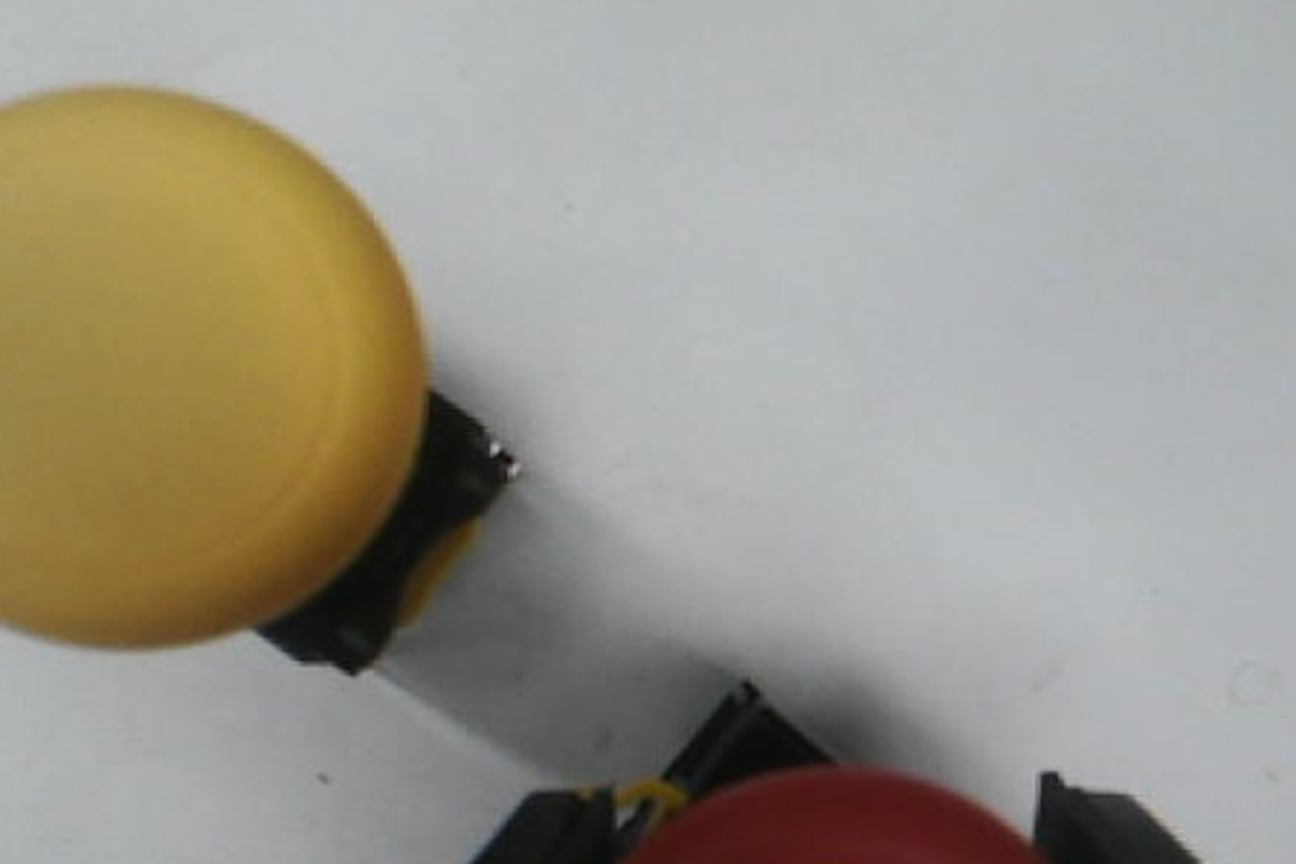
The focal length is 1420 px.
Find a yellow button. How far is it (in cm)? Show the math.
Pixel: (160, 372)
Endpoints: (156, 91), (156, 642)
Span in pixels = 642 − 91 = 551 px
Actual span ≈ 3.7 cm
Distance from the camera = focal length × actual span ÷ span in pixels = 1420 × 3.7 ÷ 551 = 9.5 cm
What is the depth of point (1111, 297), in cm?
18.8
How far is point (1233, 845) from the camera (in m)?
0.186
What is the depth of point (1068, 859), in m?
0.119
